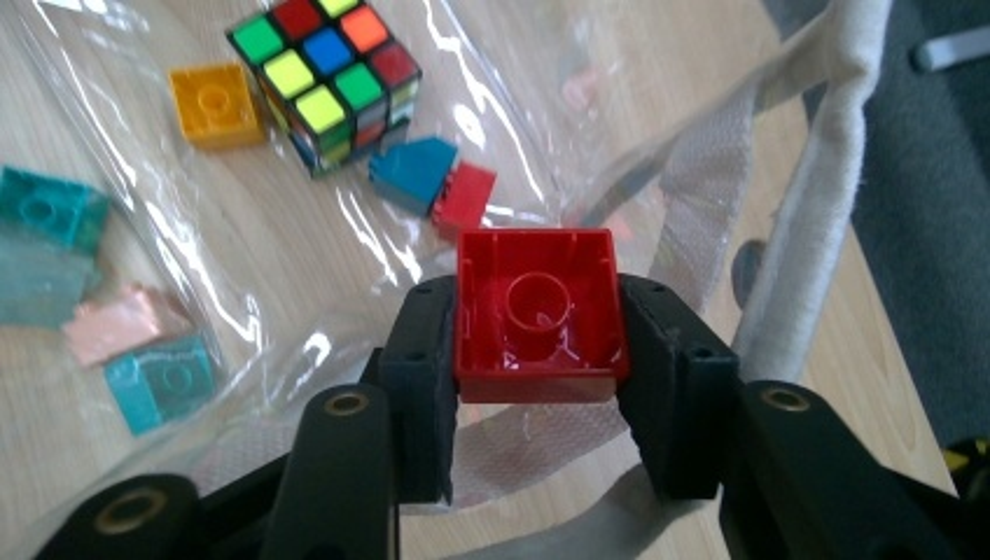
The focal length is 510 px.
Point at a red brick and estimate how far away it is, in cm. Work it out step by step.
Pixel: (535, 313)
Opposite edges: (542, 229), (542, 402)
Apparent span = 402 − 229 = 173 px
Physical span ≈ 3.6 cm
Depth = focal length × physical span ÷ apparent span = 510 × 3.6 ÷ 173 = 10.6 cm
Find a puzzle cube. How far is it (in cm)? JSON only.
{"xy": [328, 75], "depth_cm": 20.4}
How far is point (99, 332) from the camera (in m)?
0.200
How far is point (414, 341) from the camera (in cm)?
7.7
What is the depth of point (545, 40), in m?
0.293
